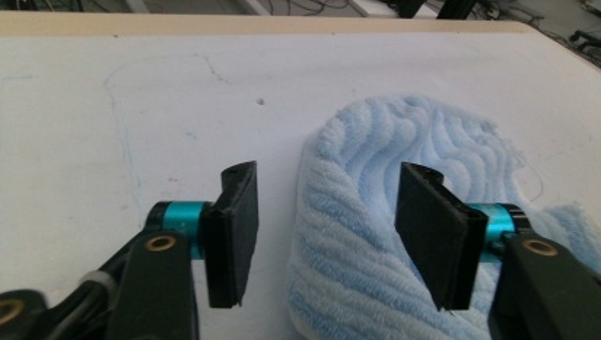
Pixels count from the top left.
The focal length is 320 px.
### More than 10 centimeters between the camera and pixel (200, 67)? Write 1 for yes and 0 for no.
1

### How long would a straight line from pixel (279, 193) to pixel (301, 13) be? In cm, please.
196.5 centimeters.

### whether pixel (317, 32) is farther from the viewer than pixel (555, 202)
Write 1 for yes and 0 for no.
1

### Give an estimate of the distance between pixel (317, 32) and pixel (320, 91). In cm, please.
10.3 centimeters.

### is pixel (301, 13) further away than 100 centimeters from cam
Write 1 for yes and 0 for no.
1

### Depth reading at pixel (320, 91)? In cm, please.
25.3 centimeters.

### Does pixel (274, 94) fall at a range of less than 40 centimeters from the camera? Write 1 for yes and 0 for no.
1

